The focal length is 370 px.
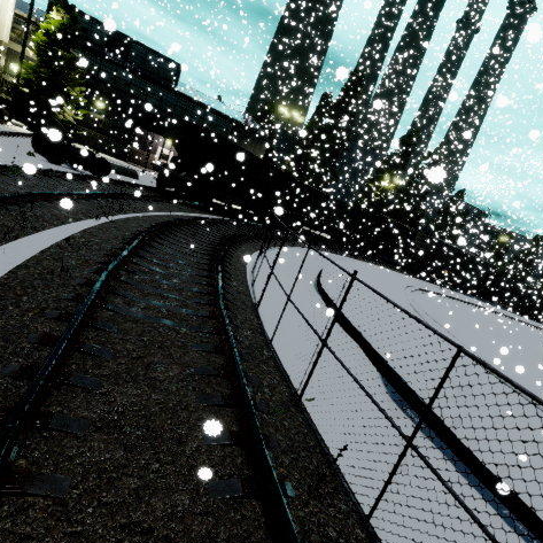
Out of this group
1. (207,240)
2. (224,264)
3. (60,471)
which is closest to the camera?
(60,471)

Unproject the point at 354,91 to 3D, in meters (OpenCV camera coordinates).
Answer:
(10.21, -21.70, 45.64)

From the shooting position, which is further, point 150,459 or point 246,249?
point 246,249

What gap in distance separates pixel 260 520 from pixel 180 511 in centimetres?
67

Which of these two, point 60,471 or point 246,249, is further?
point 246,249

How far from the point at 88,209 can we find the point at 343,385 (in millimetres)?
9817

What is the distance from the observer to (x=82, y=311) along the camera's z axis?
5.06m

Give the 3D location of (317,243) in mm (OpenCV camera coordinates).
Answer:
(3871, -2191, 30245)

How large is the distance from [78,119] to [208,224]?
2367 cm

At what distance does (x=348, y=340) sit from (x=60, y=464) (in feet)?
23.9

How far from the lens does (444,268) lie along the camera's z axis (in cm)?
4242

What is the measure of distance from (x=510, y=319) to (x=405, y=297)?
1025 inches

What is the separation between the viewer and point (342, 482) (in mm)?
3904

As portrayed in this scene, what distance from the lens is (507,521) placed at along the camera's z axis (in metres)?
4.75

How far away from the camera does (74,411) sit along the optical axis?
11.8ft

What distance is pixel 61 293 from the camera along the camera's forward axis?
5871 mm

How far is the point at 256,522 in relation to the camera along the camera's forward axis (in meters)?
2.98

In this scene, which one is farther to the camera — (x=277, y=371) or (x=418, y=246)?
(x=418, y=246)

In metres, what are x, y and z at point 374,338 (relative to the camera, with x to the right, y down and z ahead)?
(2.87, 1.85, 9.78)

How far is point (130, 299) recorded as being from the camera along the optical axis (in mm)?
6603

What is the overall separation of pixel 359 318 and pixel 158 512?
9.29 metres

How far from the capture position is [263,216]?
3092 cm

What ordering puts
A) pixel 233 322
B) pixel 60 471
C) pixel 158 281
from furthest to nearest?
pixel 158 281 > pixel 233 322 > pixel 60 471
